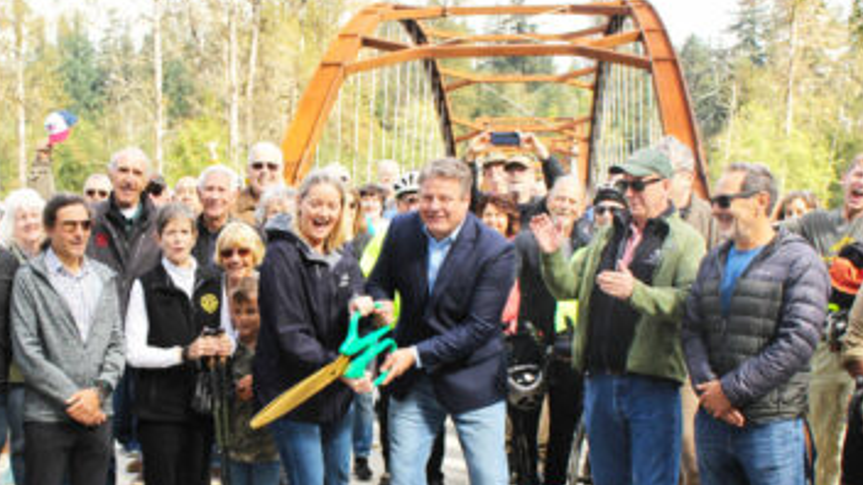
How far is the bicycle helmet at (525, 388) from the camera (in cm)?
546.9
